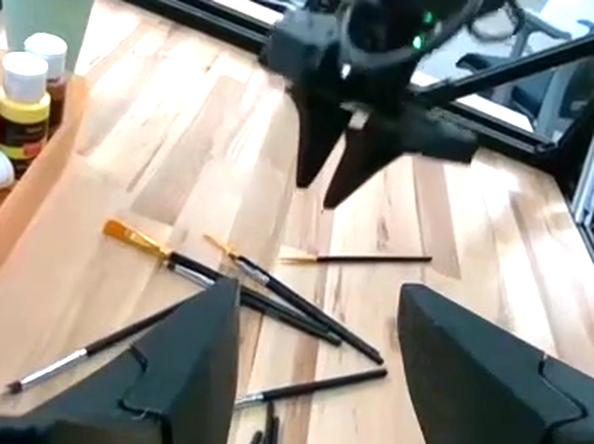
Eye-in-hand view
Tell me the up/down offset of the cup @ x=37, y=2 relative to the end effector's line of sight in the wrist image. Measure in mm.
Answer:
Jog 73 mm up.
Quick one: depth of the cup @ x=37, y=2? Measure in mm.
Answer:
Close to 442 mm.
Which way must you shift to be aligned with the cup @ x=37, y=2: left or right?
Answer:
Left.
